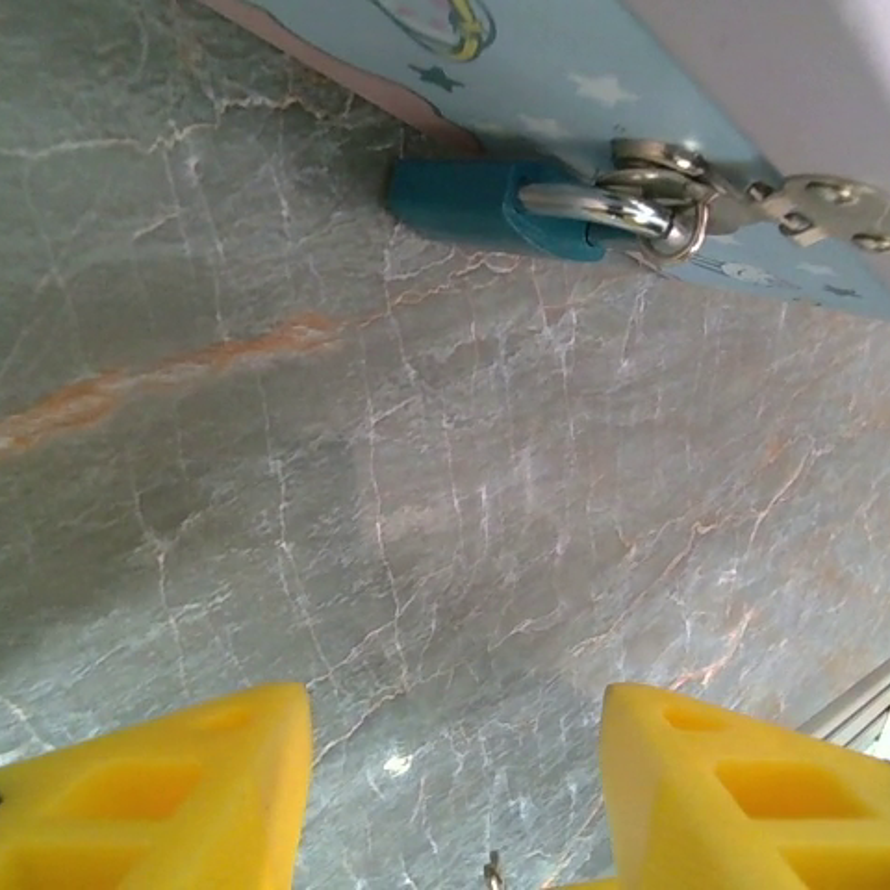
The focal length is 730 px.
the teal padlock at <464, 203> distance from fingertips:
7 cm
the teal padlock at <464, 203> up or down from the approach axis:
up
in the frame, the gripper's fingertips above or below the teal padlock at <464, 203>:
below
